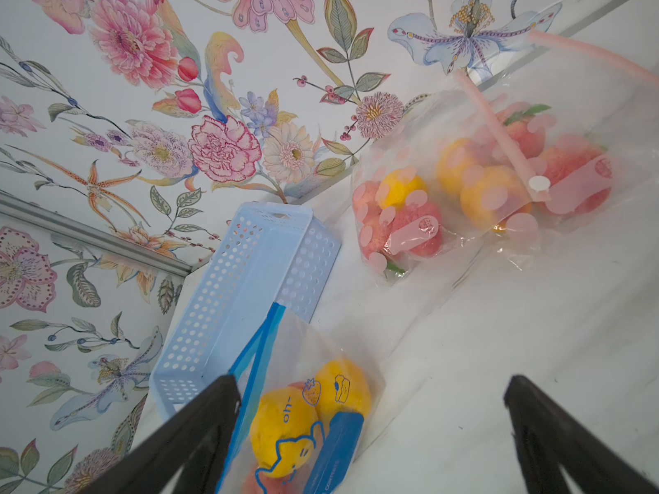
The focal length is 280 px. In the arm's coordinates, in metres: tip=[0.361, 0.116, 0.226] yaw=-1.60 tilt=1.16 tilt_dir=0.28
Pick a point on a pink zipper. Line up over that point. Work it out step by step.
Pink zipper: at (504, 138)
Spot straight below the gripper: (511, 422)
Offset right in the picture ≈ 0.070 m (measured in the arm's xy plane; from this camera angle, the point appears left of the landing spot)
Offset up in the picture ≈ 0.226 m
Picture right, in the arm's axes = (cos(yaw), sin(yaw)) = (cos(-1.60), sin(-1.60)) = (-0.029, -1.000)
Picture up, in the arm's axes = (-sin(yaw), cos(yaw)) = (1.000, -0.029)
Move = offset right · picture right + offset up · picture up = 0.070 · (-0.029, -1.000) + 0.226 · (1.000, -0.029) = (0.224, -0.077) m
Target = tip + move = (0.361, 0.116) + (0.224, -0.077) = (0.585, 0.039) m
Length of the move = √(0.224² + (-0.077)²) = 0.237 m
Lined up before the move (within 0.02 m)? 0.237 ≥ 0.02, so no
